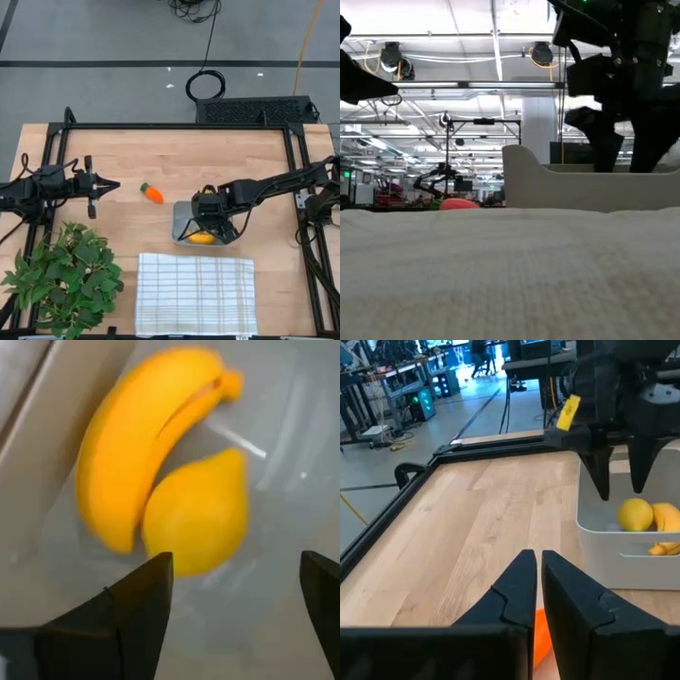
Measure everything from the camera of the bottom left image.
**Would the yellow lemon @ (x=197, y=516) go between two walls 9 cm apart?**
yes

